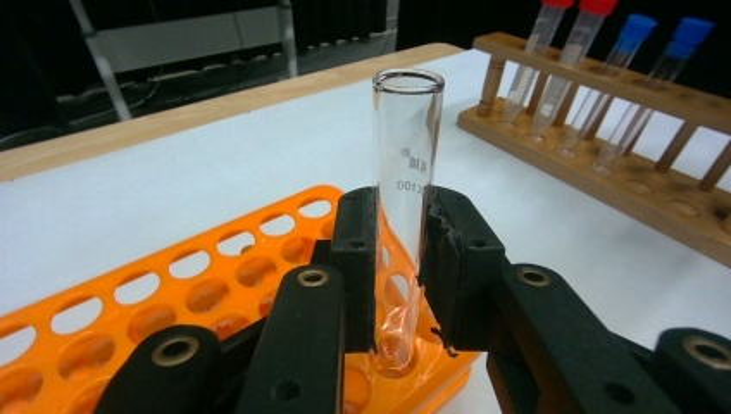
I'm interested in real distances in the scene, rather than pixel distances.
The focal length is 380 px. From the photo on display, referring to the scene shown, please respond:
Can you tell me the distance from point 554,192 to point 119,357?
298 millimetres

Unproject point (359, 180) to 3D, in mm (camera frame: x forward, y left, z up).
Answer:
(304, 5, 22)

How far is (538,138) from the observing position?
0.332 m

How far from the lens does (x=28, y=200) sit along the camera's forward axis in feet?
0.891

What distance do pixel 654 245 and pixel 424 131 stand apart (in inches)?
10.56

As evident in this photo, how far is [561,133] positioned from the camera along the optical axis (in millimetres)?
341

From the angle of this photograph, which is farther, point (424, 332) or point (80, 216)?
point (80, 216)

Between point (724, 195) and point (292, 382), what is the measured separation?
360 millimetres

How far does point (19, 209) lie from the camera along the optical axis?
264 millimetres

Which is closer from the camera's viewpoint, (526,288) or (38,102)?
(526,288)

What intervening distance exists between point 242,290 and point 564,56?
280 mm

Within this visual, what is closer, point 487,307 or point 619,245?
point 487,307

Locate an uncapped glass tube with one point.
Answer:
(406,173)

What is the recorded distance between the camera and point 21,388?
0.131 m

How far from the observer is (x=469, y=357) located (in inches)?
5.42

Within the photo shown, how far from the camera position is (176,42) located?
146.1cm

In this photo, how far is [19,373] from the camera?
13.3 cm

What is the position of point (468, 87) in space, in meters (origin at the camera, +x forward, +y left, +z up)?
(0.452, -0.124, 0.146)
